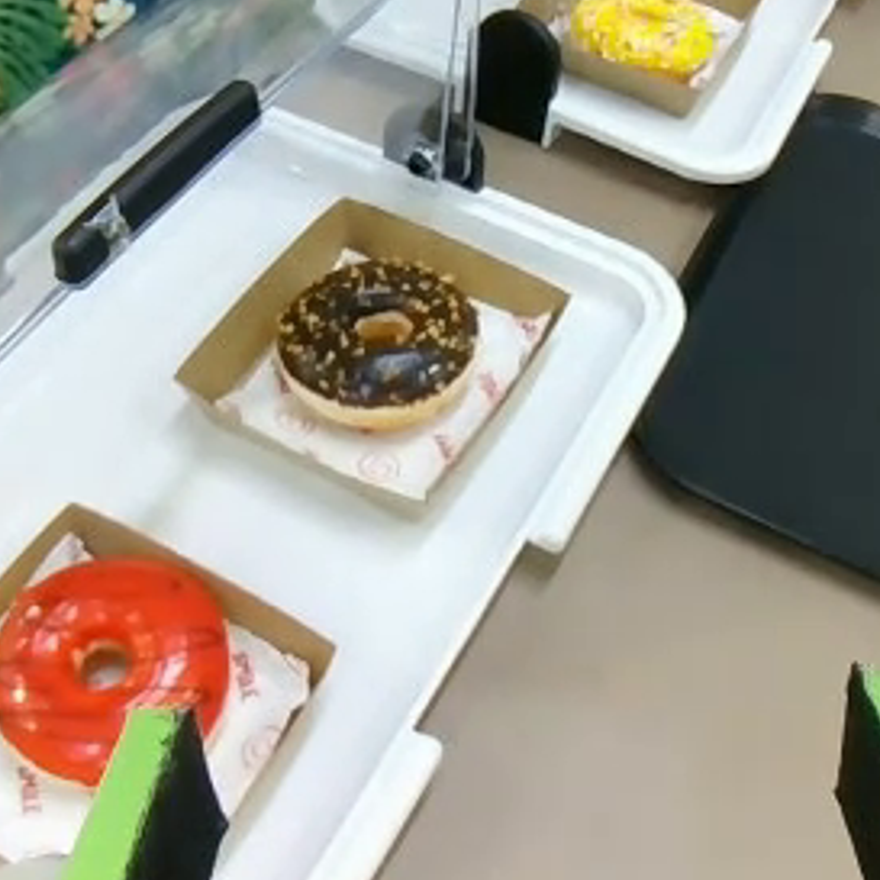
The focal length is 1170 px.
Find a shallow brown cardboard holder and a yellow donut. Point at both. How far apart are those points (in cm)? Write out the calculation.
Shallow brown cardboard holder: at (107, 539), depth: about 45.8 cm
Yellow donut: at (636, 24), depth: about 72.0 cm
Gap across the image: about 38.6 cm
Depth gap = 72.0 - 45.8 = 26.2 cm
Straight-line distance = sqrt(gap across the image^2 + depth gap^2) = sqrt(38.6^2 + 26.2^2) = 46.7 cm
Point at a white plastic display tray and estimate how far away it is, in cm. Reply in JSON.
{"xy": [78, 420], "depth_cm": 52.0}
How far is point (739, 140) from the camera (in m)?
0.683
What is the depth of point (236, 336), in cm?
53.2
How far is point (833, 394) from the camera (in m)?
0.576
